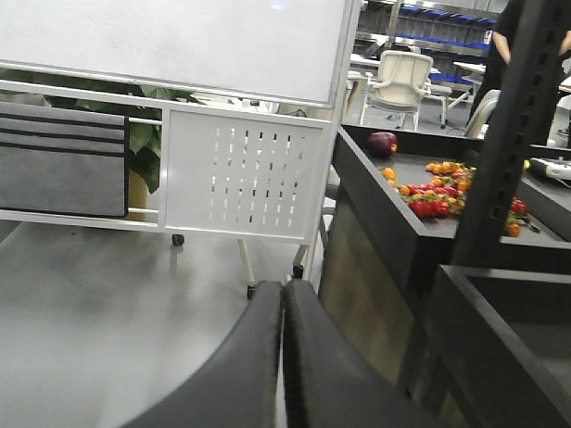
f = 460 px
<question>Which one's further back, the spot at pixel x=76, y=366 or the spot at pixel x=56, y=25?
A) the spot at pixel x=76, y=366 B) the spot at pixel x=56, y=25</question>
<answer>A</answer>
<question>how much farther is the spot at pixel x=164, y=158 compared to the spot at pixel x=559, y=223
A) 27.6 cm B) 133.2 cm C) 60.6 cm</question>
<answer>A</answer>
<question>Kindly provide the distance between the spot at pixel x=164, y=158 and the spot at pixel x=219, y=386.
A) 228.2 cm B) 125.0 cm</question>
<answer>B</answer>
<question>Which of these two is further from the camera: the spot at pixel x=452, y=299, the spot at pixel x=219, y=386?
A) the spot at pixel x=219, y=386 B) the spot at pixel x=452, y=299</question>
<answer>B</answer>
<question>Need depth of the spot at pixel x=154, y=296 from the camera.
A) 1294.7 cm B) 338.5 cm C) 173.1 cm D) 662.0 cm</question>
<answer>C</answer>
